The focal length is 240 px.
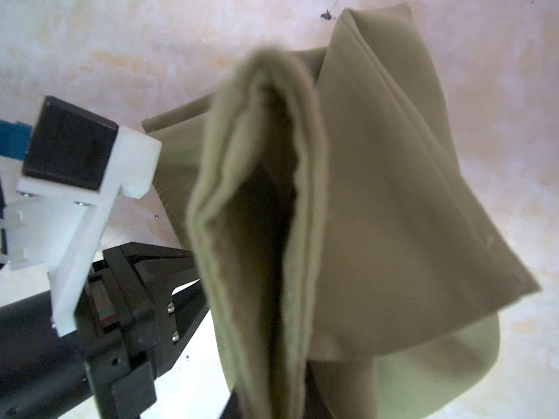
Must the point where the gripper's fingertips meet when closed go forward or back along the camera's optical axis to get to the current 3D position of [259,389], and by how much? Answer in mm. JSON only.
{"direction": "back", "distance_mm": 32}

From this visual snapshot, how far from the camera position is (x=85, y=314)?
0.108 metres

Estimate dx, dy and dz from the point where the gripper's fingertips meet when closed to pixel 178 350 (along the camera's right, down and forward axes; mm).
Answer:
(-65, 36, 57)

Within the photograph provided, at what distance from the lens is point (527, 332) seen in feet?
0.588

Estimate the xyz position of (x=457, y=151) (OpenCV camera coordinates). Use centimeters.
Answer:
(13.2, -4.0, 17.4)

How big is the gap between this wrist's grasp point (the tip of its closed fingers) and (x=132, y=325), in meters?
0.067

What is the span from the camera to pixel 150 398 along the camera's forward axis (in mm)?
116

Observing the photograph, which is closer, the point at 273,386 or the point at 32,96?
the point at 273,386

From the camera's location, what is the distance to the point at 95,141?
0.327 ft

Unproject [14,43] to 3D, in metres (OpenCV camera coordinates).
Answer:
(-0.252, -0.147, 0.216)

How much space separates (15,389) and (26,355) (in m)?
0.012

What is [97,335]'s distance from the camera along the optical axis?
0.100 meters

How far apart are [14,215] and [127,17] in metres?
0.191

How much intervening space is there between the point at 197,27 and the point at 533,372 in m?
0.364

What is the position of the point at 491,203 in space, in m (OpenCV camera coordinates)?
(0.156, -0.004, 0.174)

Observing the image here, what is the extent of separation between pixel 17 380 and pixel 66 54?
243 millimetres

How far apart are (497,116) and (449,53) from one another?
5.5cm

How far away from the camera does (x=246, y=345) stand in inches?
2.87

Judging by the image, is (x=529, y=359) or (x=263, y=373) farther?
(x=529, y=359)

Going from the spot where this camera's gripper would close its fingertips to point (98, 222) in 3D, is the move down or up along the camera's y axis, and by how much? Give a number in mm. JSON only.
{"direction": "up", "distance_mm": 43}

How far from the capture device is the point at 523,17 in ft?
0.527

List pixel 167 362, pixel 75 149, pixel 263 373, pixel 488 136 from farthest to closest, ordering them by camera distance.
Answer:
pixel 488 136
pixel 167 362
pixel 75 149
pixel 263 373

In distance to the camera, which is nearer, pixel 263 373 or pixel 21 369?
pixel 263 373

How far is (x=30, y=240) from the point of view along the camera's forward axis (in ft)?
0.321

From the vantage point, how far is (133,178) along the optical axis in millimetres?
114

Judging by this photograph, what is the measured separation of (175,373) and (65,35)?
0.309 m

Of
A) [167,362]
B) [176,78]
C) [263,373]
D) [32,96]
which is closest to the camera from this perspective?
[263,373]
